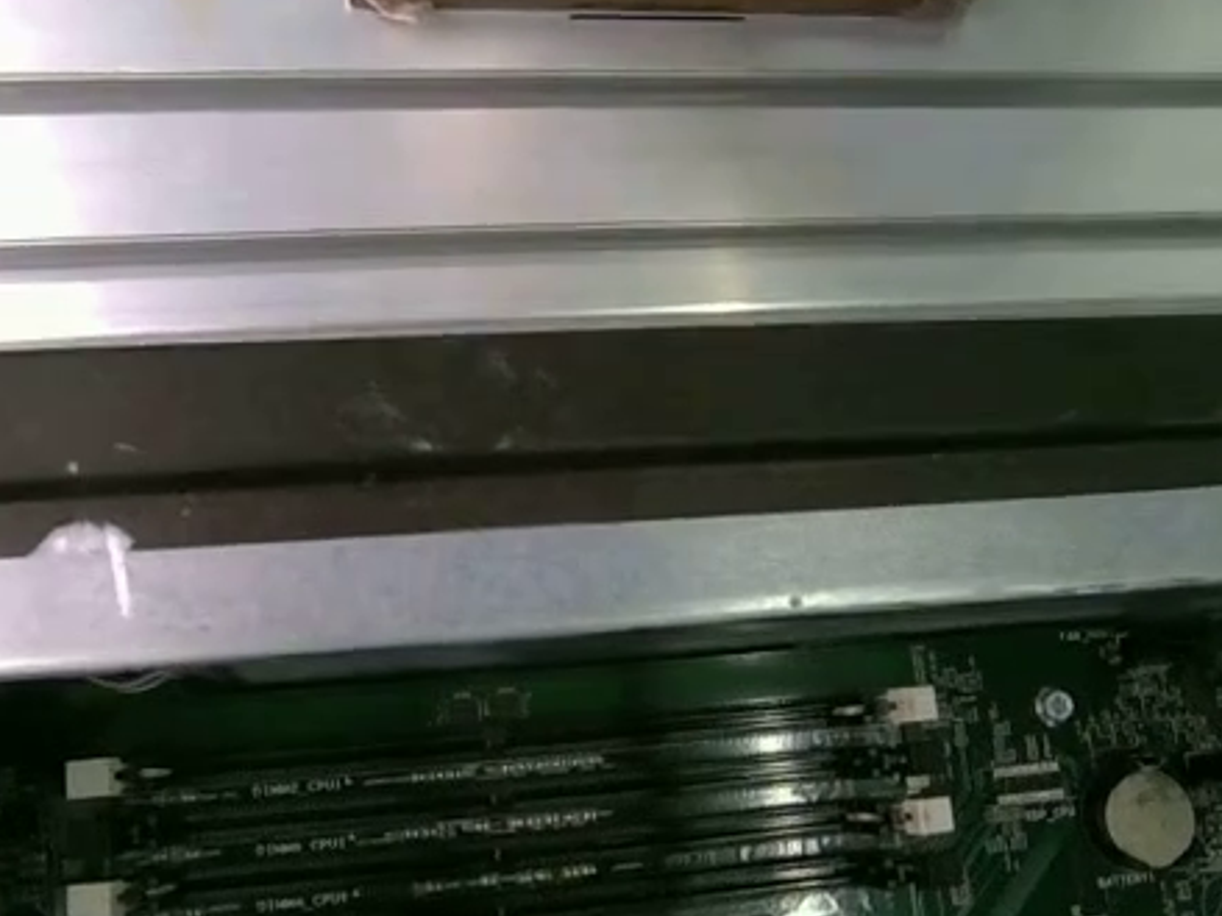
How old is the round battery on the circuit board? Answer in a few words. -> Can't tell from the photo.
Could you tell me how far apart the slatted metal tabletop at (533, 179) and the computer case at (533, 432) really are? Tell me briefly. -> 21.2 centimetres
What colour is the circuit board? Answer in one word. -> Green
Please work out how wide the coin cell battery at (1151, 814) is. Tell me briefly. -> Close to 2.0 centimetres.
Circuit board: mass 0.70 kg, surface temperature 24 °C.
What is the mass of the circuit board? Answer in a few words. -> 0.70 kg
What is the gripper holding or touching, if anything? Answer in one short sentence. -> No gripper is visible, and nothing can be seen being held.
